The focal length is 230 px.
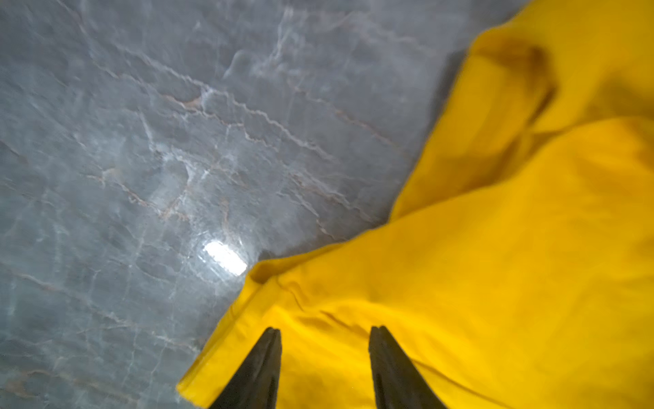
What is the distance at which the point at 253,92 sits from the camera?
0.10 metres

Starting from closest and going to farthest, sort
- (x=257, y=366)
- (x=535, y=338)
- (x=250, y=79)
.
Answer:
1. (x=257, y=366)
2. (x=250, y=79)
3. (x=535, y=338)

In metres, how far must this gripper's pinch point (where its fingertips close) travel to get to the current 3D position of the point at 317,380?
0.06

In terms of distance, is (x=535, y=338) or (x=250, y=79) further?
(x=535, y=338)

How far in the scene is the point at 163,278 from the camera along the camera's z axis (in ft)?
0.40

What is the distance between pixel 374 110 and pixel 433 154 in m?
0.03

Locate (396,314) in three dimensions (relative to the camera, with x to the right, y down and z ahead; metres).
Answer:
(0.036, 0.052, 0.116)

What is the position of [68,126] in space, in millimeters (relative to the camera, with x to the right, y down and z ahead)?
(-118, -34, 105)

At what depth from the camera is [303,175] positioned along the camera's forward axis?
0.365 feet

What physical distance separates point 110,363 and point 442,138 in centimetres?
21.5

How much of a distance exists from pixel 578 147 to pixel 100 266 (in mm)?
234

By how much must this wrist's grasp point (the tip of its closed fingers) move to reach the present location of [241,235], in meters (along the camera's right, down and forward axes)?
(-0.043, -0.036, 0.022)

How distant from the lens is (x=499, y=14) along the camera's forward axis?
0.10 m

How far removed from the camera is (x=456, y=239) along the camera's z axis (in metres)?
0.11

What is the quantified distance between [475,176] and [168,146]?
0.470ft

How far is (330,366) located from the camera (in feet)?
0.42

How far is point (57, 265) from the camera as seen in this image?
11.9 cm

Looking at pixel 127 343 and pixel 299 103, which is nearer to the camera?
pixel 299 103

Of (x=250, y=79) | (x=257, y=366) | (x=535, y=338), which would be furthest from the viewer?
(x=535, y=338)

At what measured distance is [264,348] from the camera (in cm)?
7.8

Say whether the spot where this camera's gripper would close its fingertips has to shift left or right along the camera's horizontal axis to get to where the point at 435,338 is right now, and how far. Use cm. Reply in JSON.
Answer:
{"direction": "right", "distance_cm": 5.9}

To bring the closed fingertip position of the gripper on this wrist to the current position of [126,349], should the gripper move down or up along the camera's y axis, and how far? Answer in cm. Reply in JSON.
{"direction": "down", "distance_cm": 2.7}

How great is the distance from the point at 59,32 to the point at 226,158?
0.08m

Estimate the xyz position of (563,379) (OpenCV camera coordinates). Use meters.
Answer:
(0.138, 0.094, 0.131)

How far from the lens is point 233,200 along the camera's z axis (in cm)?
11.3

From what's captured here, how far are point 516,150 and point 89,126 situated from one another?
0.19 meters
